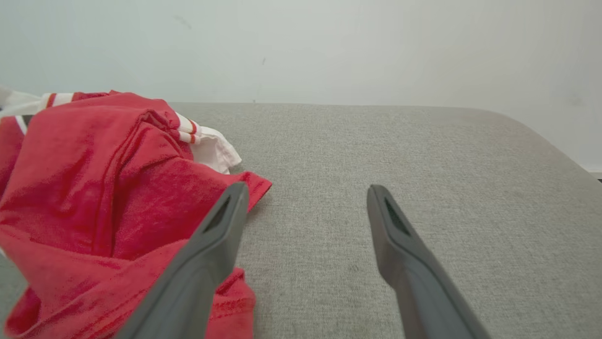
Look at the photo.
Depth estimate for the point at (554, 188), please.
about 275 mm
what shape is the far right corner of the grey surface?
it's rounded, curving off instead of coming to a sharp point.
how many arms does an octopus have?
eight
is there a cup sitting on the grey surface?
no, there's no cup
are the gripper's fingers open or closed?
open, with a gap between them
